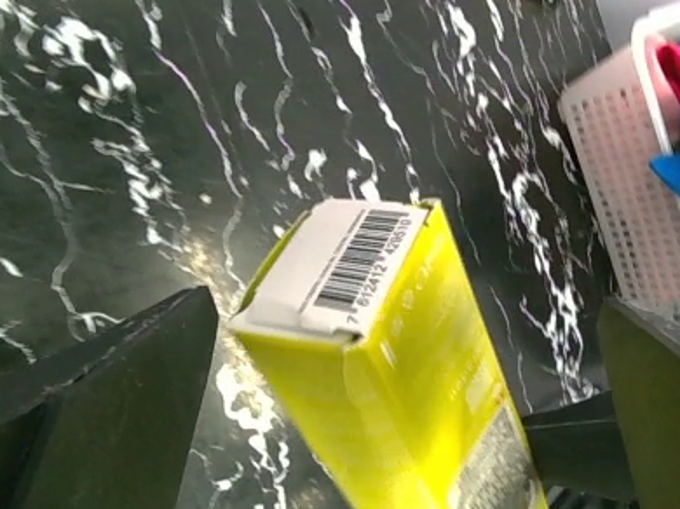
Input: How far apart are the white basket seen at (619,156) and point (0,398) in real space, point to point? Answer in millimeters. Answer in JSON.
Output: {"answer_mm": 586}
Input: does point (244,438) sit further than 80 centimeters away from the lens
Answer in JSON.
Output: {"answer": false}
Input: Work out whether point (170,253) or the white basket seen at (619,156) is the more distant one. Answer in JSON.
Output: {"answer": "white basket seen at (619,156)"}
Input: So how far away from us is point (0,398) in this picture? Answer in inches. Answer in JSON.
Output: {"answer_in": 3.6}
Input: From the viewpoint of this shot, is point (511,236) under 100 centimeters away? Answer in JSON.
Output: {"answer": true}
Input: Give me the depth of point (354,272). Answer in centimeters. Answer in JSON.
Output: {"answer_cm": 15.1}
